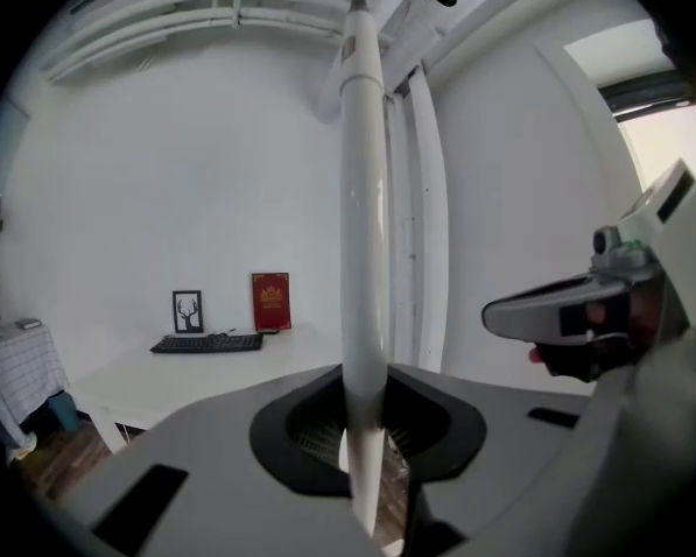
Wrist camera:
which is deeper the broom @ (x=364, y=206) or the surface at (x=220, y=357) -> surface at (x=220, y=357)
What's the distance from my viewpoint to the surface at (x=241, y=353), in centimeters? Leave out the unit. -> 54.0
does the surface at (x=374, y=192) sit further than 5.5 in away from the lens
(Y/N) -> N
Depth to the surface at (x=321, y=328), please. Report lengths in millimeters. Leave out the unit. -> 921
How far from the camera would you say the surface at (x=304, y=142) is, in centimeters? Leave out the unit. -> 82.6
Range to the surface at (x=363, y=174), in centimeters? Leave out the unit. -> 6.3
